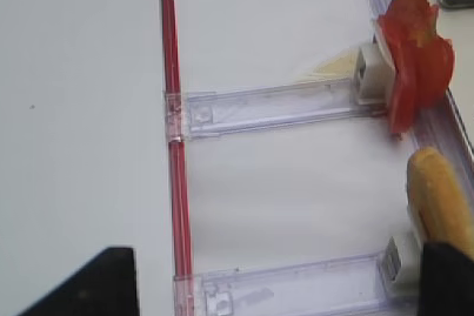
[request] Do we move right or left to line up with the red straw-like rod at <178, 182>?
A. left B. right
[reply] A. left
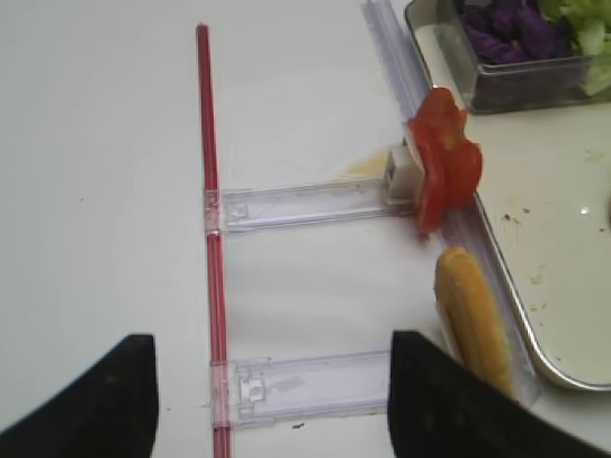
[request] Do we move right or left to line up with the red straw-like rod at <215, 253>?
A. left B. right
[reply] A. left
